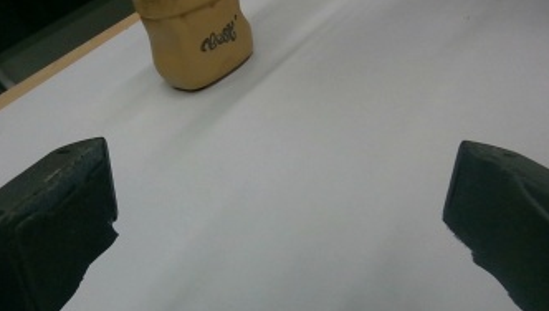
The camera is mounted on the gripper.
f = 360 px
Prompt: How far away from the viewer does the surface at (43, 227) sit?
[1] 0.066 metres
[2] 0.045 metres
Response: 1

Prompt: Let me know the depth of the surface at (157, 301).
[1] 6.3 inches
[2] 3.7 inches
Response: 1

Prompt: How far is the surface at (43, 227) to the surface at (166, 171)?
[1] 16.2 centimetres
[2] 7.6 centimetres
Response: 1

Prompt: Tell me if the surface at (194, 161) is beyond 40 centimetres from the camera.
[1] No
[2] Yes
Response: 1

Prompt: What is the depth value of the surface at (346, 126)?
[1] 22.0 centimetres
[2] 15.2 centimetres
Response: 1

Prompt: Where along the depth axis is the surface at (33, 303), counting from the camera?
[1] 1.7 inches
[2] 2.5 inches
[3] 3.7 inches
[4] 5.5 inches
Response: 2

